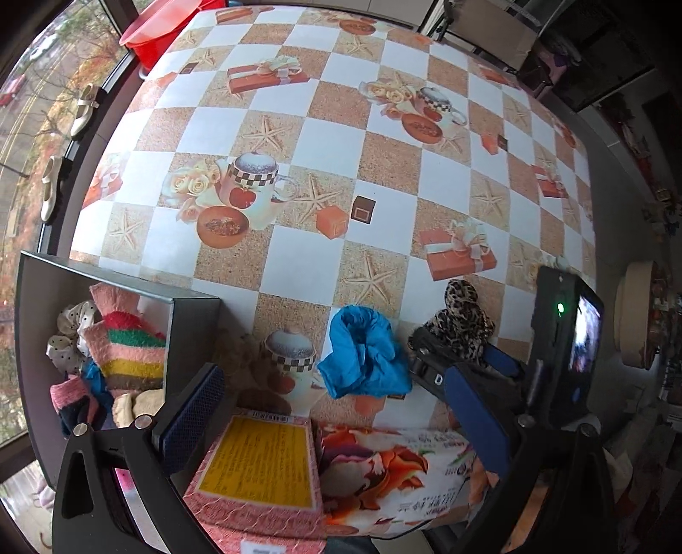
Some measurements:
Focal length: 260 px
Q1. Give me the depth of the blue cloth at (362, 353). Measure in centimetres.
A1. 19.2cm

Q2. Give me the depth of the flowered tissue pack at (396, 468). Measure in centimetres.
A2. 17.5cm

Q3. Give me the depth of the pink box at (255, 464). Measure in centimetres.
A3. 13.9cm

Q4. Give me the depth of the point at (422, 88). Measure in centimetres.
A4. 24.8cm

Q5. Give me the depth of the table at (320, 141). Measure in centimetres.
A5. 23.3cm

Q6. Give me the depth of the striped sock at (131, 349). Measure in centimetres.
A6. 16.4cm

